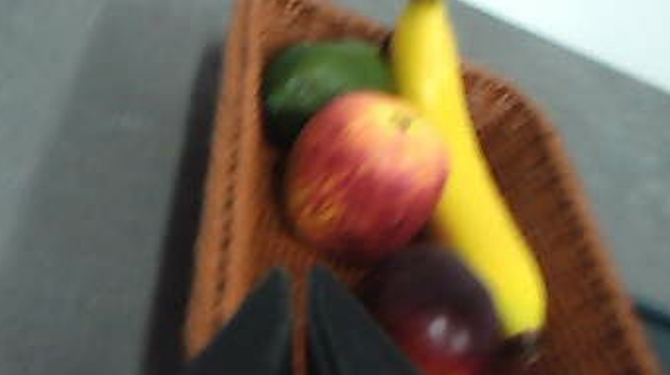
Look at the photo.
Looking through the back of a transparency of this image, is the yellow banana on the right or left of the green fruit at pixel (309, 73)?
left
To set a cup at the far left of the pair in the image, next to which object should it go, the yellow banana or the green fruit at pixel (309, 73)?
the green fruit
